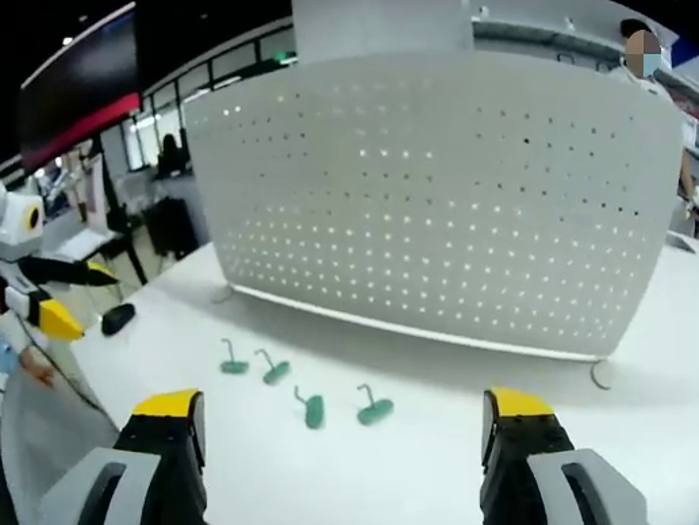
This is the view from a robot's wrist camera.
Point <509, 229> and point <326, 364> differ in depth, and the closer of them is point <509, 229>.
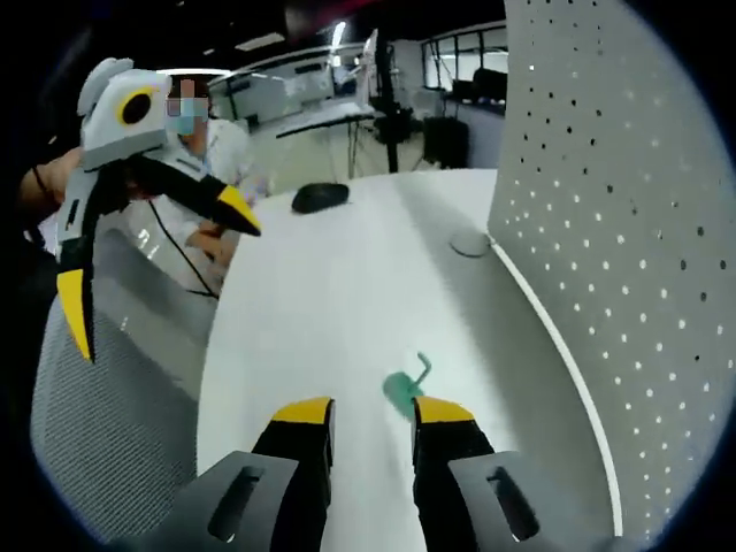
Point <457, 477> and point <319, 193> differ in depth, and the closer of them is point <457, 477>.
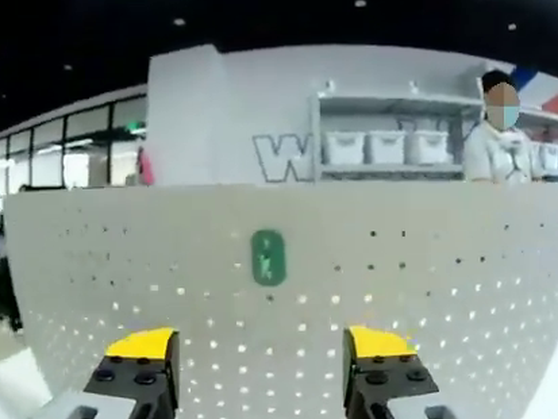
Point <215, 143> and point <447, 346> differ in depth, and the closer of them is point <447, 346>.
